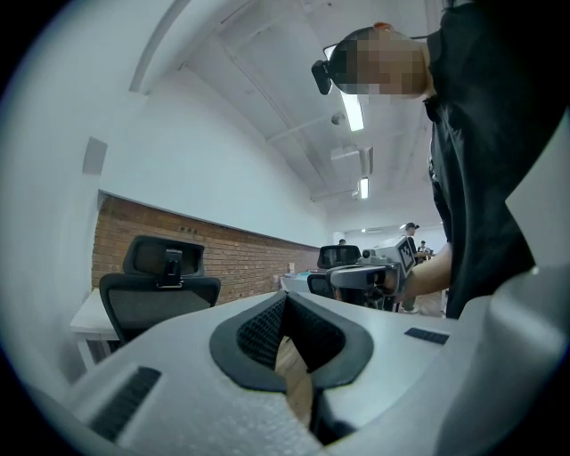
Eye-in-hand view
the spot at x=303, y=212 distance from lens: 3.35 metres
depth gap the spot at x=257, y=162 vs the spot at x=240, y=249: 0.36 metres
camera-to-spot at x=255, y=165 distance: 1.96 metres
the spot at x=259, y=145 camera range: 2.10 metres
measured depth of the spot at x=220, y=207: 1.40 metres
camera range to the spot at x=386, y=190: 4.23 metres
